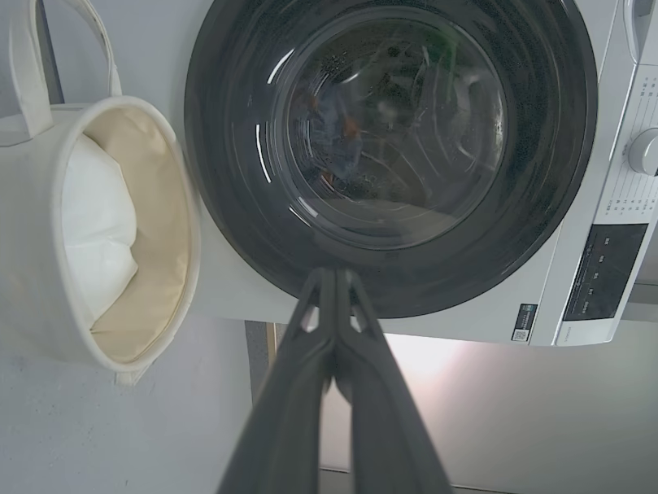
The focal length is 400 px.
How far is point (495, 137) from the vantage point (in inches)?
19.11

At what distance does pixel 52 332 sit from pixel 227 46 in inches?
13.58

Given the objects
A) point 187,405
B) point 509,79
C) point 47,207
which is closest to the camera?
point 47,207

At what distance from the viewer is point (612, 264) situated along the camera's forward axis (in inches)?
20.28

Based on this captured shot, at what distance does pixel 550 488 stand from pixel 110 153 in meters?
1.48

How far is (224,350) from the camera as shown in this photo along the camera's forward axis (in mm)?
1311

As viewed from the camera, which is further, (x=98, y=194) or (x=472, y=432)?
(x=472, y=432)

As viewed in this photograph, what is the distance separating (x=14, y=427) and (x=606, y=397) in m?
1.27

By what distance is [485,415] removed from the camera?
1.11 meters

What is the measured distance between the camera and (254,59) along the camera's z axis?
45.9 cm

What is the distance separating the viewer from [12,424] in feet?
1.78

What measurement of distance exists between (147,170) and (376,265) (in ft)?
1.11

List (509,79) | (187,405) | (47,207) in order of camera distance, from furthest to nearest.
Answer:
(187,405)
(509,79)
(47,207)

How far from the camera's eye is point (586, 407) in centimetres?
104.1

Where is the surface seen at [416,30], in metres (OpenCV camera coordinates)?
(0.103, -0.255, 0.450)

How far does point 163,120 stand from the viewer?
48.0cm

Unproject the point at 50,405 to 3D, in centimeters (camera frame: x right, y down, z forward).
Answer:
(-42.4, 24.2, 61.1)

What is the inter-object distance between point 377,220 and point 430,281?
113mm

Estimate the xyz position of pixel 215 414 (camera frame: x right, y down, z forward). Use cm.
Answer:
(-35.4, 52.9, 126.7)

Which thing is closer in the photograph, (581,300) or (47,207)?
(47,207)

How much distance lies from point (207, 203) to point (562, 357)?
0.96m

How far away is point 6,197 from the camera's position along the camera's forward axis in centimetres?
32.8

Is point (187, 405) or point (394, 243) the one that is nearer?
point (394, 243)
